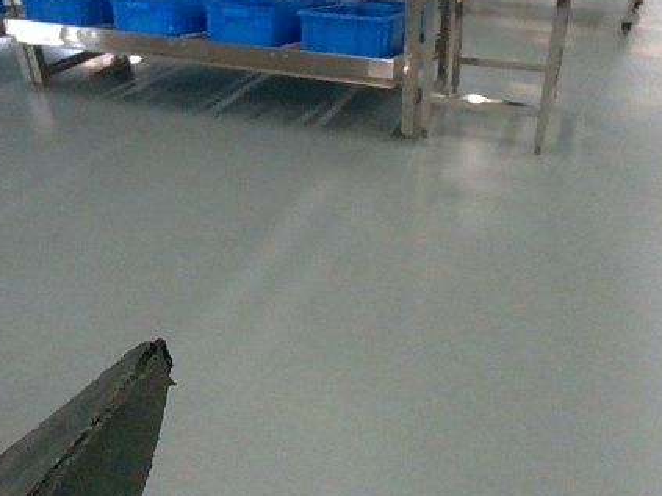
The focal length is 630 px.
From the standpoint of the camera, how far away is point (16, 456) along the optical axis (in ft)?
0.252

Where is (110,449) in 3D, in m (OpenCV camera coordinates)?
(-0.028, 0.026, 0.083)

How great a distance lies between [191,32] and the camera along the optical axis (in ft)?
8.800

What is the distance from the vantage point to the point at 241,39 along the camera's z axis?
253.7 centimetres

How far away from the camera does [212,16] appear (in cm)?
253.3

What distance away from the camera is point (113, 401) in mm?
84

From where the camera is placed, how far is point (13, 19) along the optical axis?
2.897 meters

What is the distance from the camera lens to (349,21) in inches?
89.96

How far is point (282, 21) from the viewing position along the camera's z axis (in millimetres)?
2516

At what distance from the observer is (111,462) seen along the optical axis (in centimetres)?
8.4
